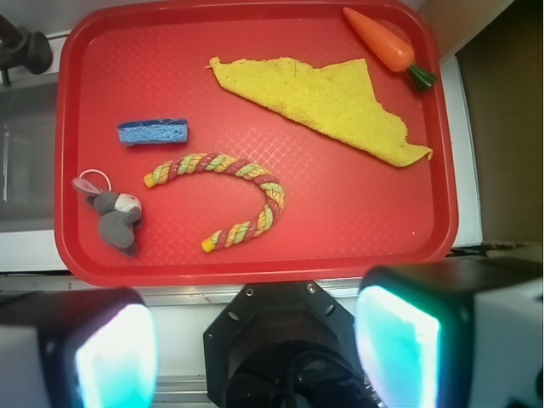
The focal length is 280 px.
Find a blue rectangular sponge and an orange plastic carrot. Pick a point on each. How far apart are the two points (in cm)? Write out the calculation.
Blue rectangular sponge: at (153, 133), depth ~ 26.9 cm
Orange plastic carrot: at (382, 38), depth ~ 29.2 cm
Gap across the image ~ 26.2 cm
Depth gap = 29.2 - 26.9 = 2.3 cm
Total distance = sqrt(gap across the image**2 + depth gap**2) = sqrt(26.2**2 + 2.3**2) = 26.3 cm
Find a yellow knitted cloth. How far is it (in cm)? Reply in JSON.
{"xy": [326, 98], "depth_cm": 29.3}
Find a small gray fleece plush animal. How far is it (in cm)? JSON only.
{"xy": [116, 218], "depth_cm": 25.4}
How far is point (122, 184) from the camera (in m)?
0.292
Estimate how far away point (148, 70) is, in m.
0.300
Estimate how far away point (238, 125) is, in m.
0.298
